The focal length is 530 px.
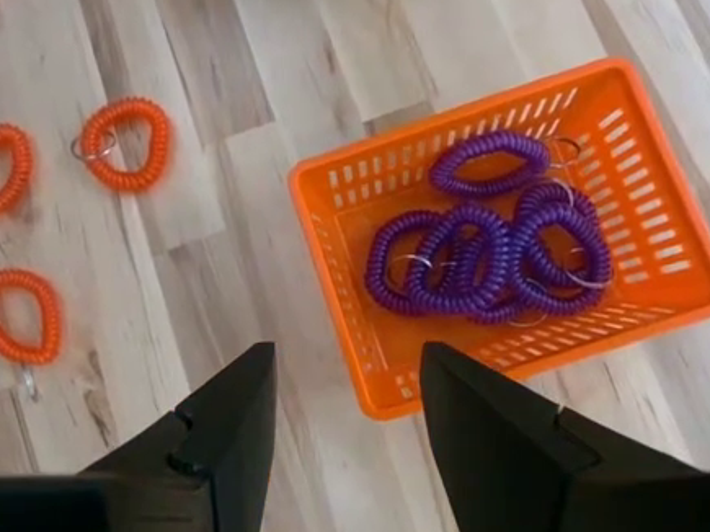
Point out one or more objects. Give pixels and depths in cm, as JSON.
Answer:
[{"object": "orange basket", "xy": [337, 190], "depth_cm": 25.7}]

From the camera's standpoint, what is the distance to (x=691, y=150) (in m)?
0.29

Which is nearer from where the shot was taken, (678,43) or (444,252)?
(444,252)

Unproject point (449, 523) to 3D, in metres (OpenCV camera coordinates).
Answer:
(0.046, 0.126, 0.262)

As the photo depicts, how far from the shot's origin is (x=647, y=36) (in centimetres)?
29.8

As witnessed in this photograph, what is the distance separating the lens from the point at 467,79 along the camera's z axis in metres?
0.29

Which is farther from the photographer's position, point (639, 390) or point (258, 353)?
point (639, 390)

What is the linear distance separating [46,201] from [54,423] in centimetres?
12.4

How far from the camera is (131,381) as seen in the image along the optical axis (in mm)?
272

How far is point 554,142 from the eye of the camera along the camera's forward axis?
0.923 ft

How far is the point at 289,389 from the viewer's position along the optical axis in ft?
0.89

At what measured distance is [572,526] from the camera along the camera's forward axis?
0.193 ft

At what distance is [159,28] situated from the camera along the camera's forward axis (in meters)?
0.30

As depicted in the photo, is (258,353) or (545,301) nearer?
(258,353)

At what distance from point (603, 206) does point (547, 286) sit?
0.05 metres

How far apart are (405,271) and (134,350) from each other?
0.493 feet

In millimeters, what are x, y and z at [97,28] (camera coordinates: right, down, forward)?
(-154, -142, 301)

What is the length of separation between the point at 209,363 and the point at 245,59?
17.2cm
